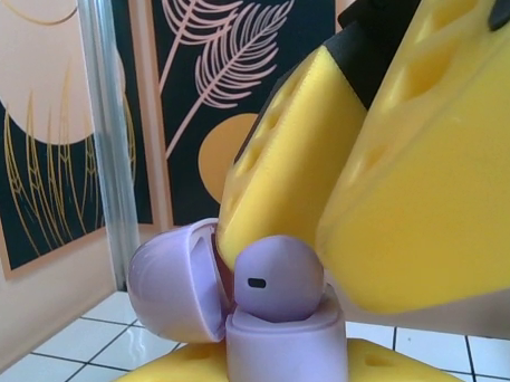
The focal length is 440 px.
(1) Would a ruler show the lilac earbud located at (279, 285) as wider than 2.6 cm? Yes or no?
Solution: no
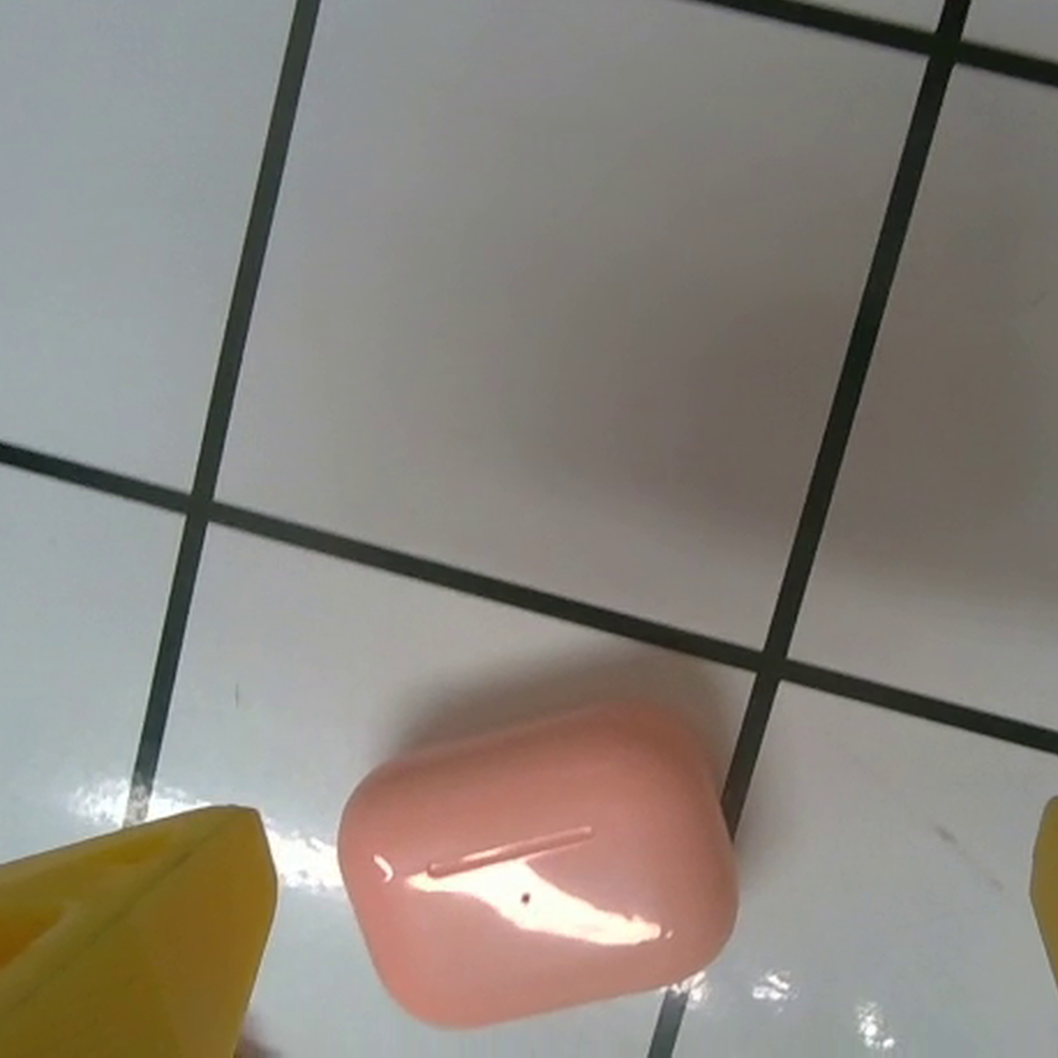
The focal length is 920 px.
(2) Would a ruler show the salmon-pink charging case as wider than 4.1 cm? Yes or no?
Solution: yes
